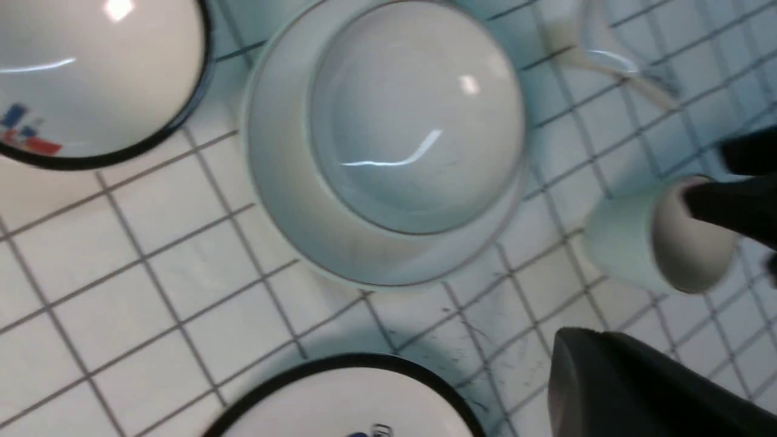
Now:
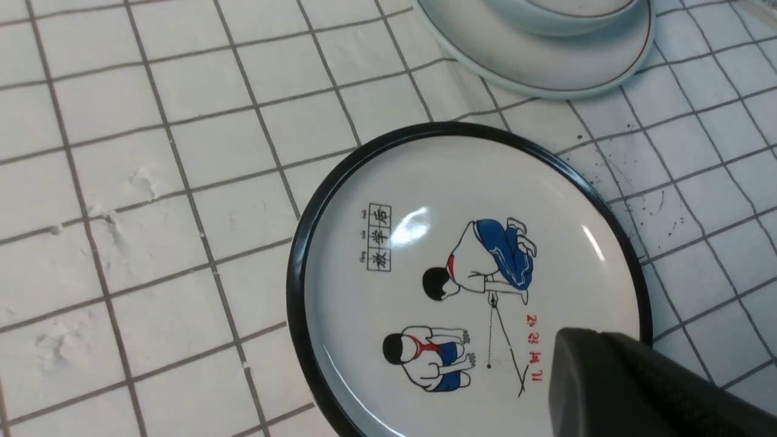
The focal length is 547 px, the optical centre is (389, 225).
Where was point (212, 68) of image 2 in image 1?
[29, 342]
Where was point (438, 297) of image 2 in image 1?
out of view
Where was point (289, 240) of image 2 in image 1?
out of view
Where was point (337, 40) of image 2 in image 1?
[175, 261]
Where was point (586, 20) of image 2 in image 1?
[452, 203]
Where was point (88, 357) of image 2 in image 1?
out of view
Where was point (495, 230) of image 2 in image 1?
out of view
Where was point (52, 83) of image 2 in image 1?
out of view
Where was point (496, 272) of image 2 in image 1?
out of view
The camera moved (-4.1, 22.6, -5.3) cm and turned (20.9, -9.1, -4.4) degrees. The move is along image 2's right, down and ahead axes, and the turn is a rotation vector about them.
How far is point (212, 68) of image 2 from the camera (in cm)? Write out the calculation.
In image 1: (29, 342)
Lens distortion: small
Without the rotation = (29, 342) rotated by (-20.9, 9.1, 4.4) degrees = (87, 527)
Disparity in y = 527 - 68 = 459 px
Pixels from centre = 527 - 225 = 302 px
Depth = (focal length * move down - pixels from centre * move ahead) / disparity = (547 * 22.6 - 302 * (-5.3)) / 459 = (12362.2 - (-1600.6)) / 459 = 13962.8 / 459 = 30.4 cm
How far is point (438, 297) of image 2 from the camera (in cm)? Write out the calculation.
In image 1: out of view, so can't triangulate
Depth by eye ≈ 28.0 cm
